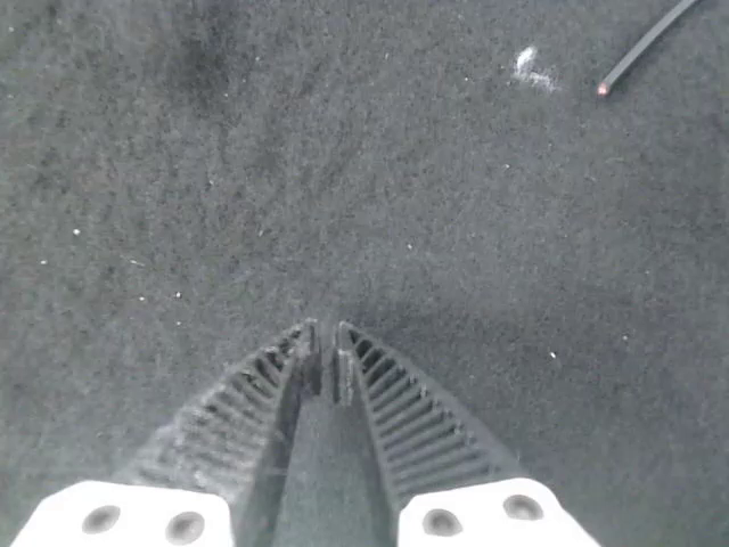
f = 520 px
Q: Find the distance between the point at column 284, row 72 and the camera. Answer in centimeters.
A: 13.4 centimeters
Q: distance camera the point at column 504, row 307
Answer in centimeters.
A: 12.9 centimeters
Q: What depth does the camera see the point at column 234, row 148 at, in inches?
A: 5.2 inches
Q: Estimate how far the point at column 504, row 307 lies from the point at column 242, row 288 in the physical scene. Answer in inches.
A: 2.6 inches
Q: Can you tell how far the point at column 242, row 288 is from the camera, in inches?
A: 5.2 inches
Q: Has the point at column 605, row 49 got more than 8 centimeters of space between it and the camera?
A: yes
